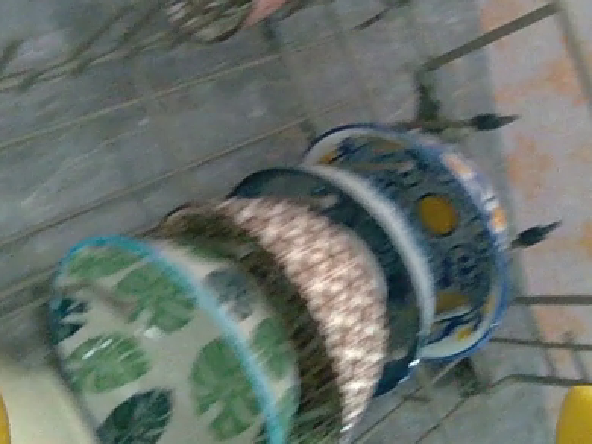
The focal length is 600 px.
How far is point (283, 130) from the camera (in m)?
0.373
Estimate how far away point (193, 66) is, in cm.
34.8
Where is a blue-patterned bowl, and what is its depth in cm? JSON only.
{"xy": [422, 174], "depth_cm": 25.8}
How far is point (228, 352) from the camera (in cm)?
26.5
